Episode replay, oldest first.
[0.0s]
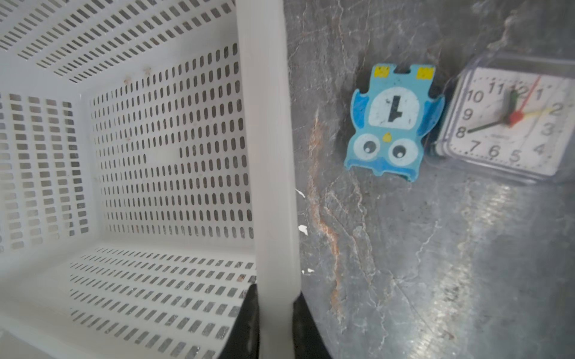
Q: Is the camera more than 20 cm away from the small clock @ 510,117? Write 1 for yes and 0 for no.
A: 0
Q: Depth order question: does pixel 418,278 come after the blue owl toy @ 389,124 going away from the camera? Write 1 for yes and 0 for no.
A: 1
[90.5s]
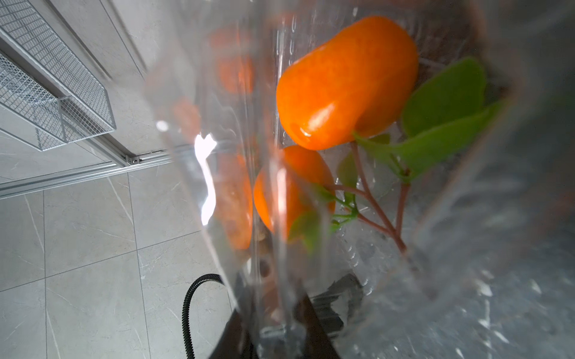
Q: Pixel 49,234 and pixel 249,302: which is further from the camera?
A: Pixel 49,234.
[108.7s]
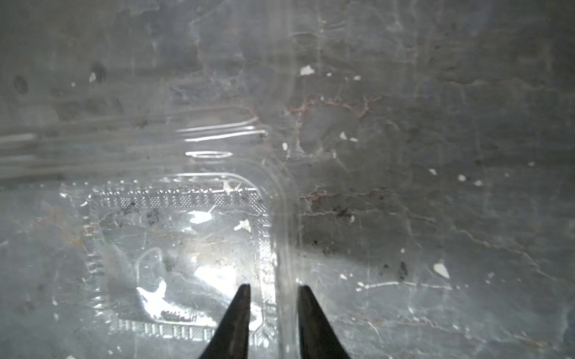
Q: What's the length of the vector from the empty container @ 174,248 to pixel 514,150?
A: 19.3 cm.
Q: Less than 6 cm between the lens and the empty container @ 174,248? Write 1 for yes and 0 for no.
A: 0
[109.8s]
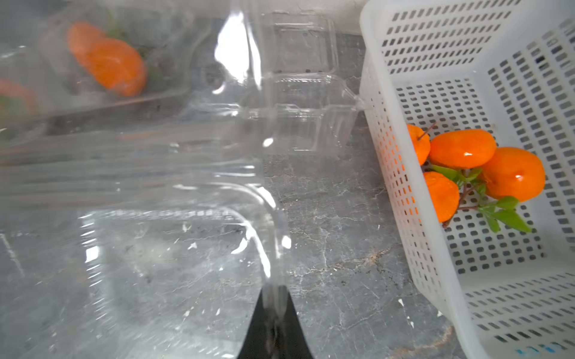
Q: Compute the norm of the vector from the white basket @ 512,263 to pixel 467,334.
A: 19.8 cm.
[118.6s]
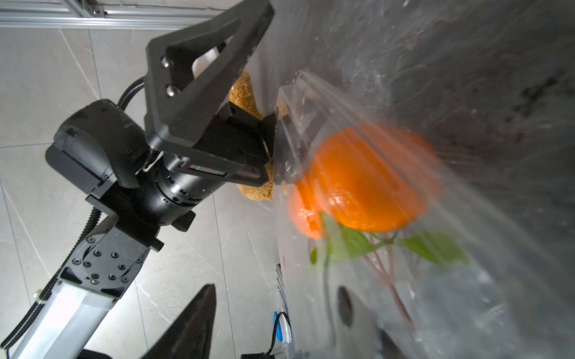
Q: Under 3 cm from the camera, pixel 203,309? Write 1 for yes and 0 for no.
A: 0
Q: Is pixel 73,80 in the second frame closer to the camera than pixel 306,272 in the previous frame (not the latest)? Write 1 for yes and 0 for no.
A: 0
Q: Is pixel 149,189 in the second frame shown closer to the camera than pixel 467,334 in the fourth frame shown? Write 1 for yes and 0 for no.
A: 0
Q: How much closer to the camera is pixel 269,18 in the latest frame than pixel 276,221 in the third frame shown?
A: 2.3 cm.
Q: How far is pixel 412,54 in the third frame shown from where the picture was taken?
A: 9.6 cm.
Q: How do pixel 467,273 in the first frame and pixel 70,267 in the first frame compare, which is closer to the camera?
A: Pixel 467,273 in the first frame.
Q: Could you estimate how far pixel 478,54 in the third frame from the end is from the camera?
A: 9.2 cm.
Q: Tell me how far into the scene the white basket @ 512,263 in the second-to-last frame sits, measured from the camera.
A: 25.9 cm.
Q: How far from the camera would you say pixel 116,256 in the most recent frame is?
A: 18.1 cm.
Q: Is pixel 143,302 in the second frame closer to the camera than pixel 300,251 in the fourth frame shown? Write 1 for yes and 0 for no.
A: 0
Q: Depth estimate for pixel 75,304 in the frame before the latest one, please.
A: 23.9 cm.
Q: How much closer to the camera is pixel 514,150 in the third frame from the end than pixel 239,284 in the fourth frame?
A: 15.4 cm.
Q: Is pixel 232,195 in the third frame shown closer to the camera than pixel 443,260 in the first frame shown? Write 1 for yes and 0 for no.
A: 1
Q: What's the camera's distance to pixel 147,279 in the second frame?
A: 64.9 cm.
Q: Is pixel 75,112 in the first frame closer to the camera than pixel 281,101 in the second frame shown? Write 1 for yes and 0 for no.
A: 0
